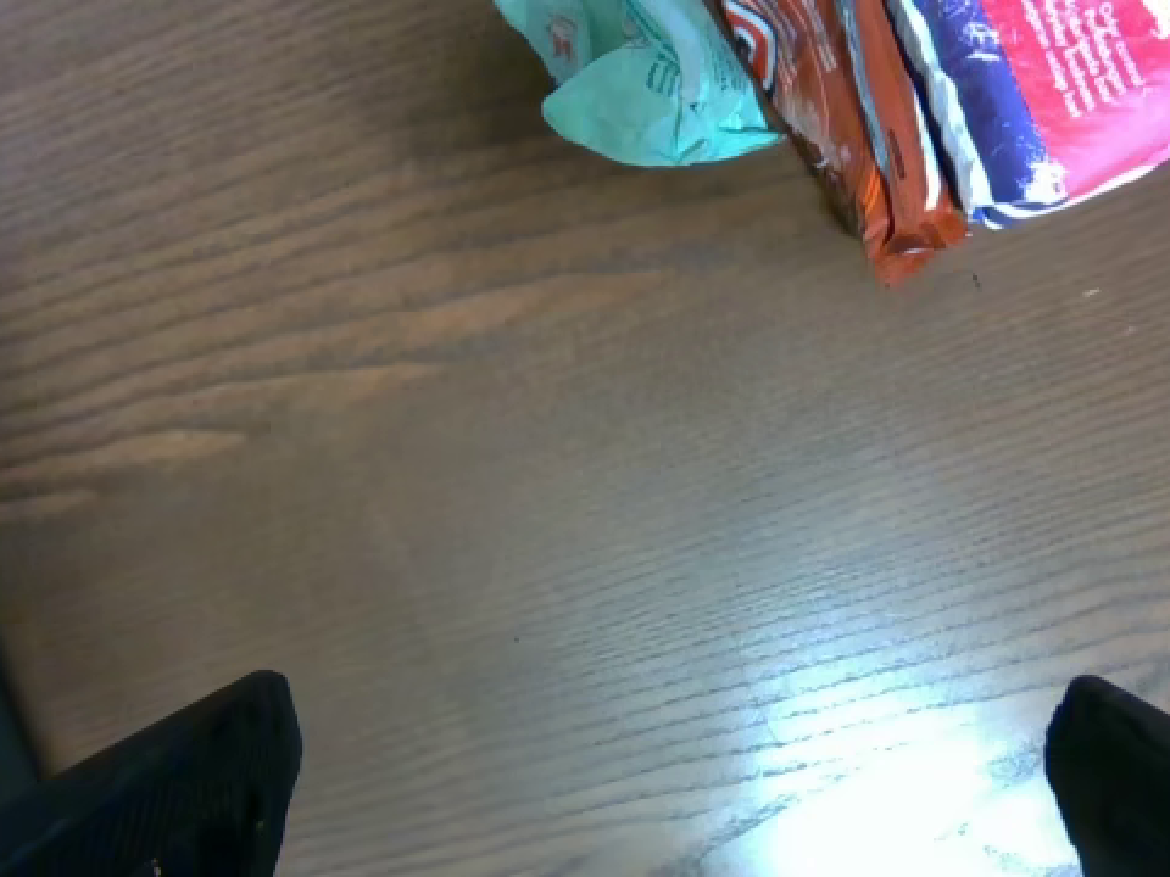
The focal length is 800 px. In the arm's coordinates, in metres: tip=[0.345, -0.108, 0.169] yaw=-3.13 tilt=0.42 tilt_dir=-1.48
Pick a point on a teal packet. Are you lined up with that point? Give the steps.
Teal packet: at (652, 101)
Where the gripper would land: (681, 519)
Gap right in the picture ≈ -0.010 m
Gap up in the picture ≈ 0.123 m
Picture right, in the arm's axes = (cos(yaw), sin(yaw)) = (cos(-3.13), sin(-3.13)) = (-1.000, -0.012)
Picture up, in the arm's axes = (-sin(yaw), cos(yaw)) = (0.012, -1.000)
Move = gap right · picture right + gap up · picture up = -0.010 · (-1.000, -0.012) + 0.123 · (0.012, -1.000) = (0.011, -0.123) m
Target = tip + move = (0.345, -0.108) + (0.011, -0.123) = (0.356, -0.231) m
Length of the move = √(0.011² + (-0.123)²) = 0.123 m
Lined up (within 0.02 m)? 0.123 ≥ 0.02, so no
